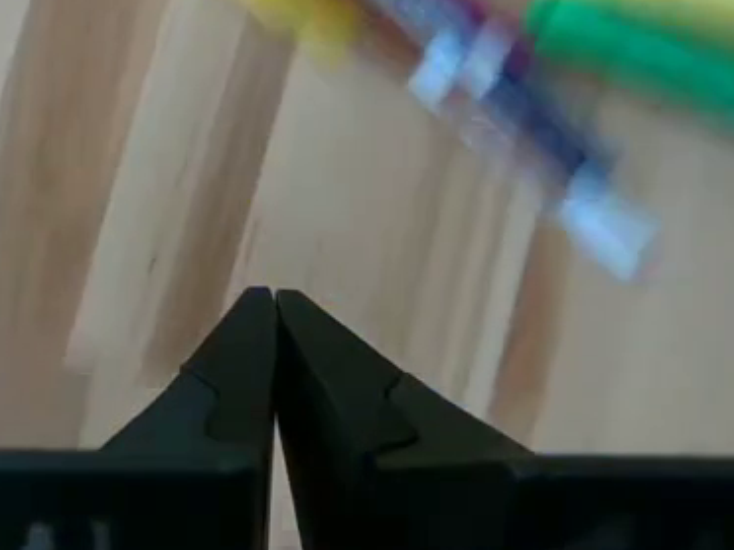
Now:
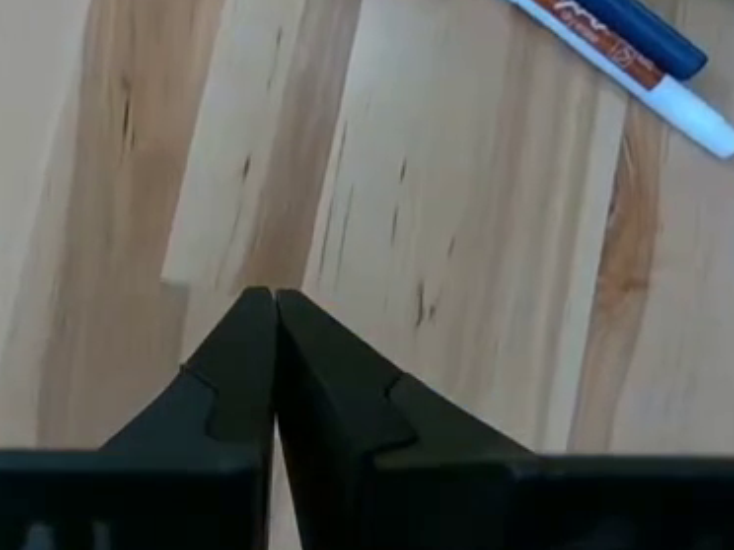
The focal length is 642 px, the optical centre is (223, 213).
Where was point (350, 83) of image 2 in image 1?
[264, 175]
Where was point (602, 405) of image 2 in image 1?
hidden
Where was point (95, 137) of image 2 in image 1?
[6, 216]
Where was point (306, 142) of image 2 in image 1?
[218, 233]
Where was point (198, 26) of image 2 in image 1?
[114, 107]
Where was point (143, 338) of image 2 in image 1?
[47, 421]
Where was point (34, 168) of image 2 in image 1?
out of view
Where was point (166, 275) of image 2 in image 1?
[73, 359]
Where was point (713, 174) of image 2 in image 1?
[614, 283]
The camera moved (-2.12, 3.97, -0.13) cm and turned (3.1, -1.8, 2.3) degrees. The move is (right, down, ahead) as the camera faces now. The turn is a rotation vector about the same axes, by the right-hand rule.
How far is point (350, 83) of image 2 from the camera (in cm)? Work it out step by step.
Same point in image 1: (264, 175)
Lens distortion: small
With the camera's turn undone = (264, 175) rotated by (-3.1, 1.8, -2.3) degrees = (283, 208)
Parallax in y = 208 - 83 = 125 px
Pixels from centre = 208 - 213 = -5 px
Depth = (focal length * move down - pixels from centre * move ahead) / parallax = (642 * 3.97 - (-5) * (-0.13)) / 125 = (2548.74 - 0.65) / 125 = 2548.09 / 125 = 20.4 cm
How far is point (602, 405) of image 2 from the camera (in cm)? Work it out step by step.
Same point in image 1: hidden, so can't triangulate
Depth ≈ 19.1 cm
